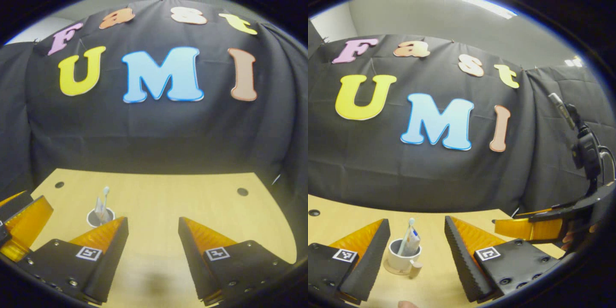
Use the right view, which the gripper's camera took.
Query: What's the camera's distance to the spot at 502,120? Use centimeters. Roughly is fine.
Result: about 102 cm
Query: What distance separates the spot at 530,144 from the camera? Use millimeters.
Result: about 1193 mm
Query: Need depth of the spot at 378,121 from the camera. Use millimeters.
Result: about 648 mm
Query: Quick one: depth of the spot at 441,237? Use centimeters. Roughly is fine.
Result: about 48 cm
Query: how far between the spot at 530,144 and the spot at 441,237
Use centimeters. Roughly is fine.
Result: about 114 cm
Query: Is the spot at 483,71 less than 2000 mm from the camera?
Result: yes
